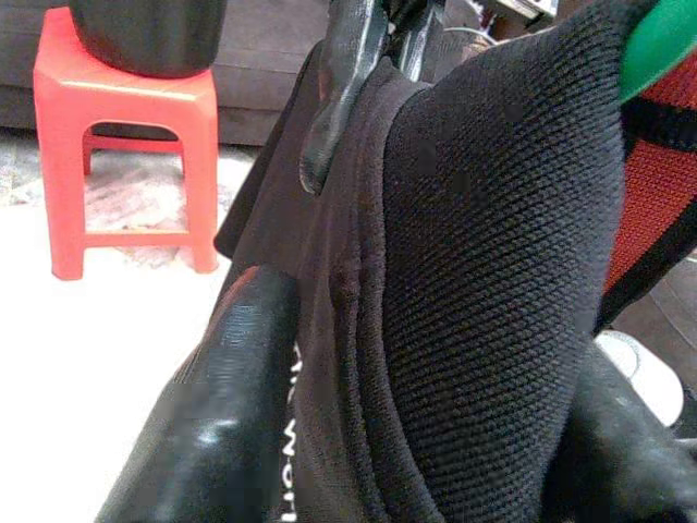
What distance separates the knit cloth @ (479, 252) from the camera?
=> about 5.7 cm
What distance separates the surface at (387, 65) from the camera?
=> about 15.0 cm
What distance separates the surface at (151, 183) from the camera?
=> about 109.6 cm
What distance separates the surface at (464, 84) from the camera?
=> about 6.5 cm
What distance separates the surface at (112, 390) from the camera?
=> about 78.1 cm
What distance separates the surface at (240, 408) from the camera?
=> about 5.8 cm
